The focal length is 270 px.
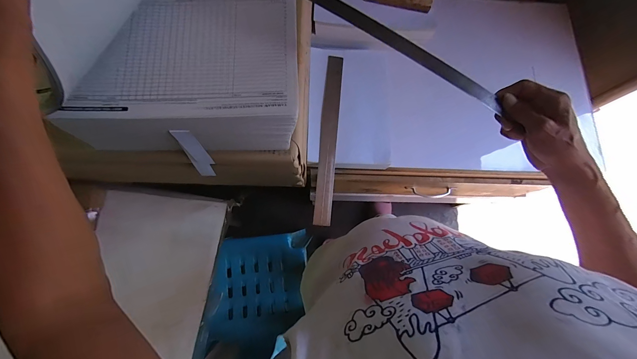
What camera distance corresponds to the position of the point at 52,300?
0.717 ft

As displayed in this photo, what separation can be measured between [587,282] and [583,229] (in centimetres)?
20.0

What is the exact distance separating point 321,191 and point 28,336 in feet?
1.697

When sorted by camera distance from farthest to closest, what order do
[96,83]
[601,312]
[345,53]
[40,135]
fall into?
1. [345,53]
2. [96,83]
3. [40,135]
4. [601,312]

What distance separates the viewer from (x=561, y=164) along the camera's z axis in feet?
1.124

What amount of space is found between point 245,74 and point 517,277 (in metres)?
0.386

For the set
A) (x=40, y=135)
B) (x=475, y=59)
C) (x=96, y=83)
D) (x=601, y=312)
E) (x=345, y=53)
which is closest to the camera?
(x=601, y=312)

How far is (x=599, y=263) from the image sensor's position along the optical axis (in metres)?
0.348

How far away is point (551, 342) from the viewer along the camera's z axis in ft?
0.539

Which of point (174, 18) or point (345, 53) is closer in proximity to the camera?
point (174, 18)

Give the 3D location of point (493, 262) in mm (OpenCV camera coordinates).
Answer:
(162, 77, 248)

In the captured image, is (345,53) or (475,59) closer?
(345,53)

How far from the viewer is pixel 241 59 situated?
38.6cm

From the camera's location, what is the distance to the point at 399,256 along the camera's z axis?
0.304 m

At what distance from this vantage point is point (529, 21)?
0.796 metres

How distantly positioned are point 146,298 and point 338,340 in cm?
60.6

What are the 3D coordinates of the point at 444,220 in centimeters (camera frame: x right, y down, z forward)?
(68.3, 22.2, 145.7)

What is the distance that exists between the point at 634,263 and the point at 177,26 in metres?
0.676

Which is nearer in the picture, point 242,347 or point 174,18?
point 174,18

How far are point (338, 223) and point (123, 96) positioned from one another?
1.181 metres

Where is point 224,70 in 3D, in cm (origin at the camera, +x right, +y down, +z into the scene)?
(-13.3, -15.5, 38.0)

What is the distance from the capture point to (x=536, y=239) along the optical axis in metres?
1.119

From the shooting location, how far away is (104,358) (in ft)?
0.683
